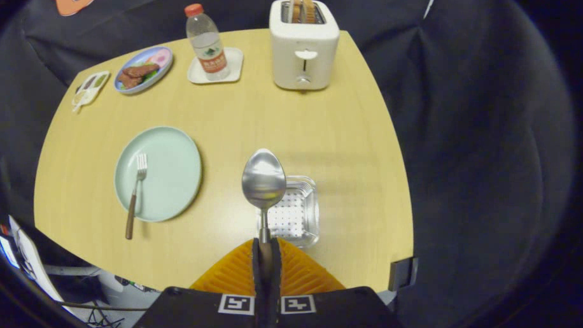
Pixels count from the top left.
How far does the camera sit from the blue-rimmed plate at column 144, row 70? Its depth is about 15.8 inches.
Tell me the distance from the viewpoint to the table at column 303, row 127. Approximately 15.7 inches.
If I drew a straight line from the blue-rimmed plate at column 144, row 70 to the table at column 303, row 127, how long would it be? Looks like 19.0 inches.
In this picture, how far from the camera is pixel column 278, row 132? The camera is 15.4 inches from pixel column 278, row 132.
